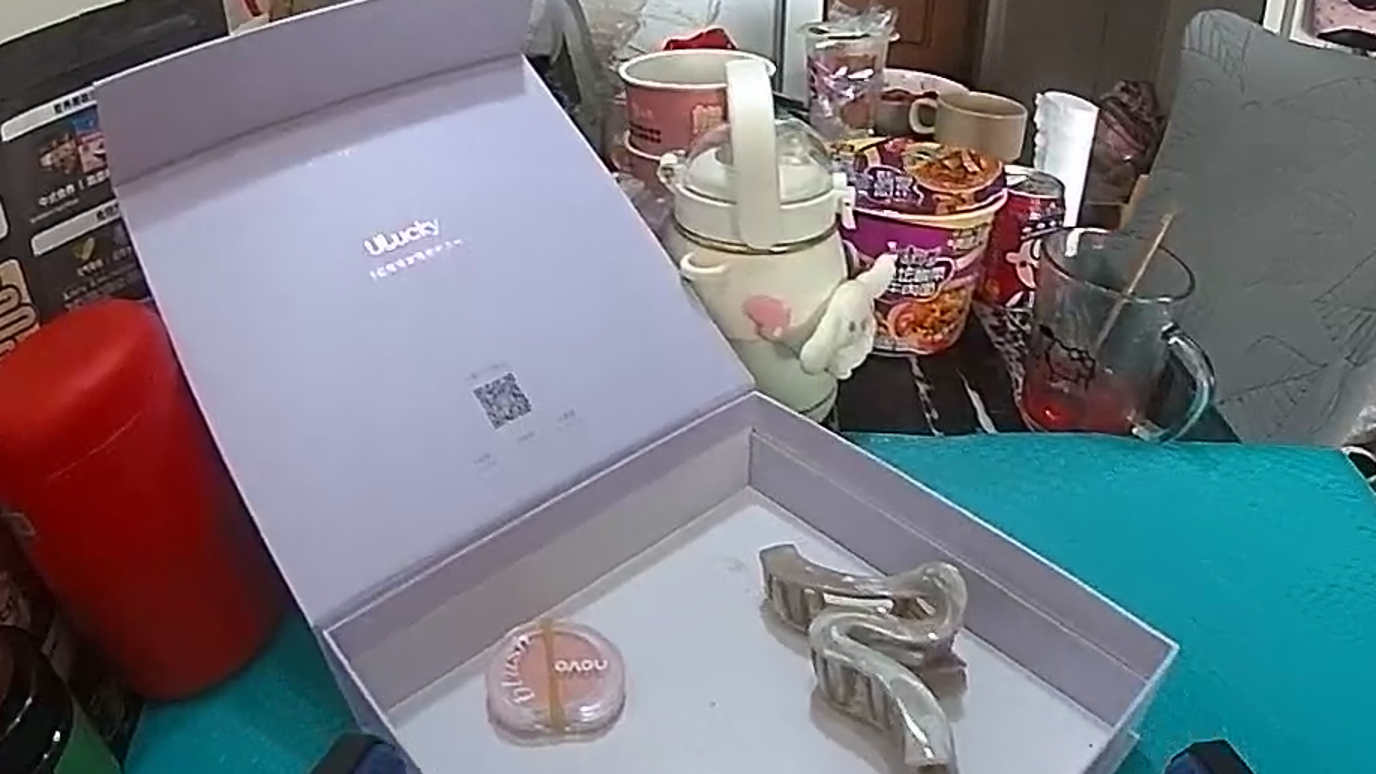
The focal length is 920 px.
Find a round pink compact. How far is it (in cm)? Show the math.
Position in the image: (554, 662)
Endpoints: (485, 686), (622, 674)
Size in pixels = √((622 - 485)² + (686 - 674)²) = 138 px
Real size ≈ 5.3 cm
Distance = focal length · real size / size in pixels = 920 · 5.3 / 138 = 35.3 cm
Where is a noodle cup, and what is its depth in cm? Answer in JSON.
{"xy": [923, 239], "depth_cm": 51.0}
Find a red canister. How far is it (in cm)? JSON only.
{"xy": [120, 494], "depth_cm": 27.5}
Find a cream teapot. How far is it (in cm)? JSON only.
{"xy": [767, 255], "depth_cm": 41.6}
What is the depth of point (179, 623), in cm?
31.2
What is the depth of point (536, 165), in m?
0.409
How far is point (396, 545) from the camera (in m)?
0.319
